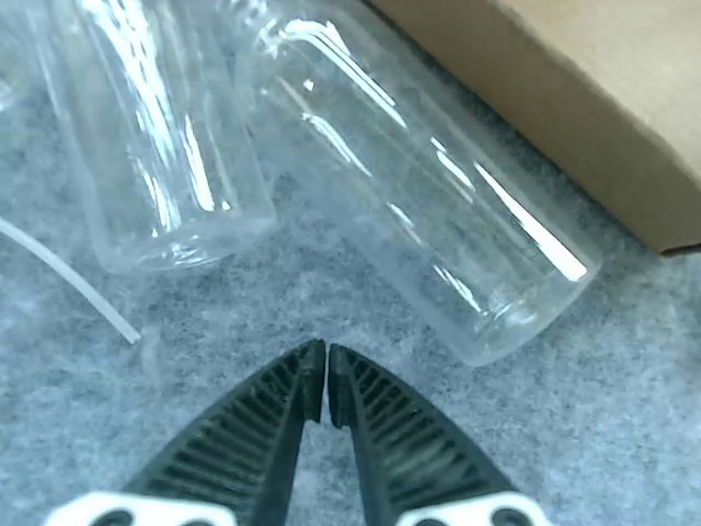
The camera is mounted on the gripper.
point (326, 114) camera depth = 139 mm
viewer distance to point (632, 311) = 136 mm
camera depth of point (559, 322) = 135 mm
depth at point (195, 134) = 137 mm
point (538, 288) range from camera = 136 mm
